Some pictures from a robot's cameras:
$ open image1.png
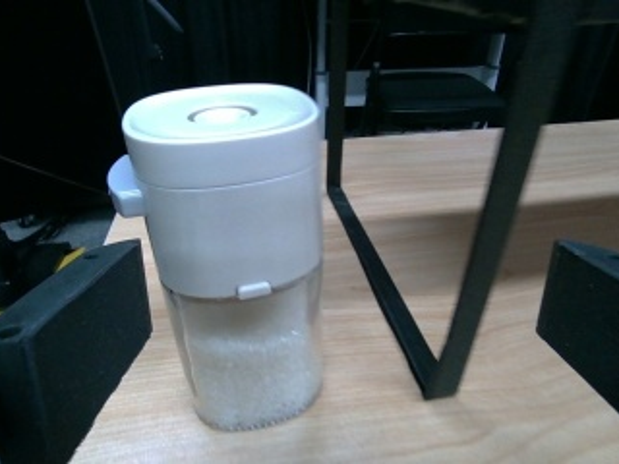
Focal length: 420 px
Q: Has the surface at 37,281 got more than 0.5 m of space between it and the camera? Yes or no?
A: Yes.
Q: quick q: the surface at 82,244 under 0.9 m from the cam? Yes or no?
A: No.
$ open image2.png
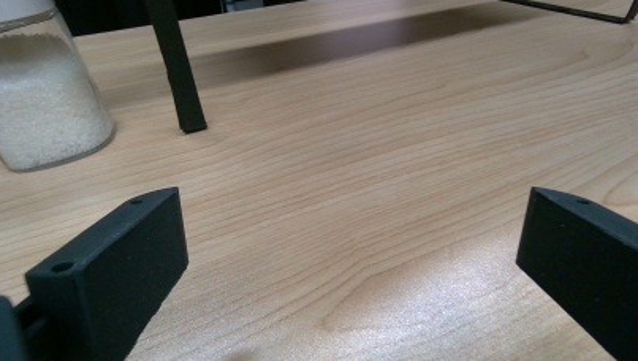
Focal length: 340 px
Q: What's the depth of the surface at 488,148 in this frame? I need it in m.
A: 0.25
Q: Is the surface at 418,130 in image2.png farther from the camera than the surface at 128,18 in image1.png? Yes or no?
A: No.
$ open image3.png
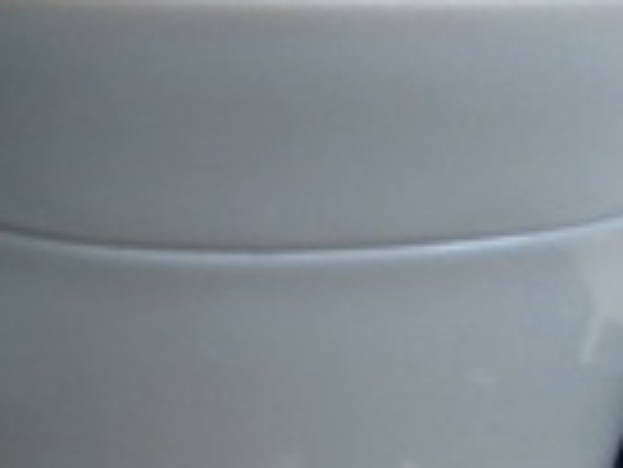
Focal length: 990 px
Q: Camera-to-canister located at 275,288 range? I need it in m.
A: 0.06
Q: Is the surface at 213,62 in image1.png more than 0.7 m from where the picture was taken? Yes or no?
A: Yes.
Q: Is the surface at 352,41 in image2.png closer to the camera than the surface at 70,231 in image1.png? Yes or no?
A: Yes.
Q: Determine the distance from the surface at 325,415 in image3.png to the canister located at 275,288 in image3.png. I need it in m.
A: 0.01
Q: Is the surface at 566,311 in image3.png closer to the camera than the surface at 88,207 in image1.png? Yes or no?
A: Yes.
